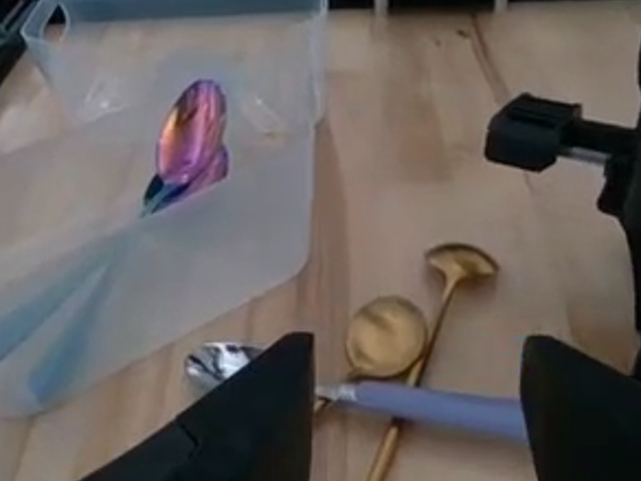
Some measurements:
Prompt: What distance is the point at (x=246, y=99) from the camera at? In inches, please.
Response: ~20.9 in.

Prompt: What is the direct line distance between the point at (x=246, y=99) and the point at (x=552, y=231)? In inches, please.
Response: ~9.8 in.

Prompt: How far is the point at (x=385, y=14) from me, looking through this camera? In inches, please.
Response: ~25.1 in.

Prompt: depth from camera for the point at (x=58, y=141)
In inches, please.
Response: ~19.1 in.

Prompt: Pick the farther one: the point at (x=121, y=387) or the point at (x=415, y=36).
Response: The point at (x=415, y=36).

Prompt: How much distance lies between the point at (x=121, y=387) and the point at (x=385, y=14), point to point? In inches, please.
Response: ~17.0 in.

